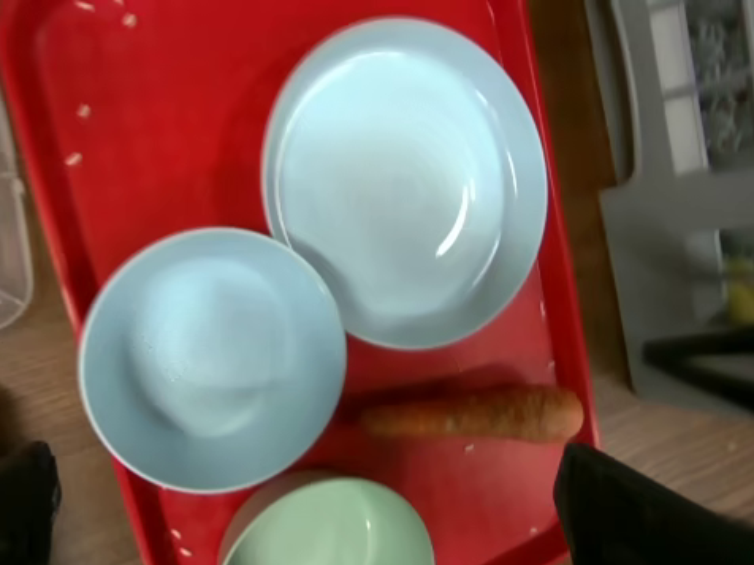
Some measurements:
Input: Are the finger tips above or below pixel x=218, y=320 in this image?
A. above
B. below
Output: B
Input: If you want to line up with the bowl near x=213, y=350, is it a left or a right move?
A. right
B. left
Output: B
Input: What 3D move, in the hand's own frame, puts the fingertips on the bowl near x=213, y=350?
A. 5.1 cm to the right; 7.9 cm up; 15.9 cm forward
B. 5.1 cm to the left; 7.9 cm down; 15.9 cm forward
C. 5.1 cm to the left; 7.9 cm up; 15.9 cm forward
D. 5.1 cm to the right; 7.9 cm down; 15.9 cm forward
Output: B
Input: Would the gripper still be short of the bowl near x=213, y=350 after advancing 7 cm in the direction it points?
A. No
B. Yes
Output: B
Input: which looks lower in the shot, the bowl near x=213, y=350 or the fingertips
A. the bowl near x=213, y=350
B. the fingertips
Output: B
